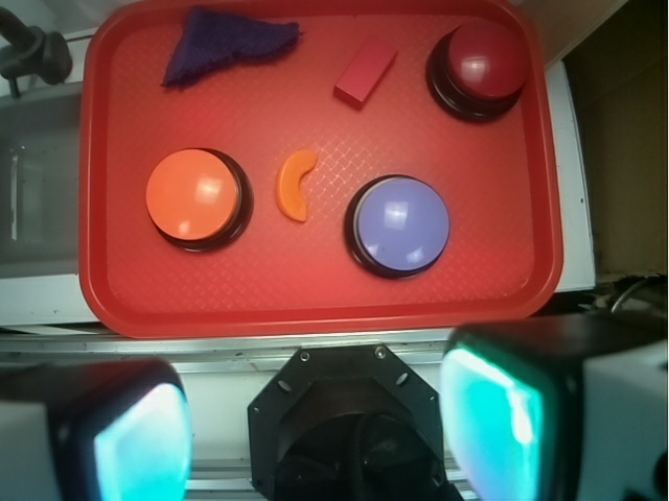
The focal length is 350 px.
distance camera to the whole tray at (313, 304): 29 centimeters
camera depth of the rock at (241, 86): not in view
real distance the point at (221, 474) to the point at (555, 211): 36 centimeters
